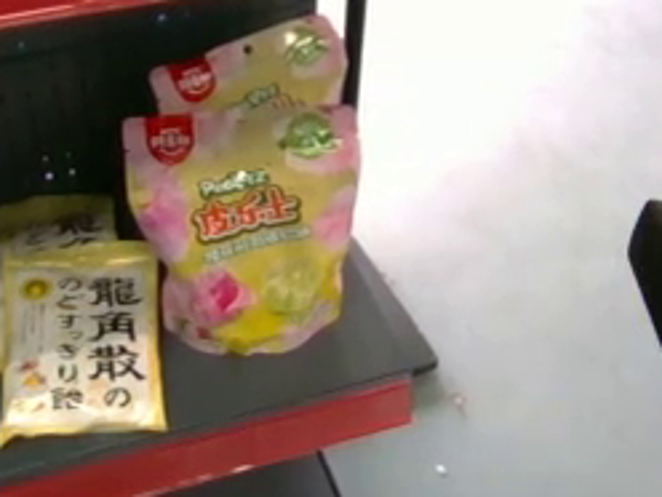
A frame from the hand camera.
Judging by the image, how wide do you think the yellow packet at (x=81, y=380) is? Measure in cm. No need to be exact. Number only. 12
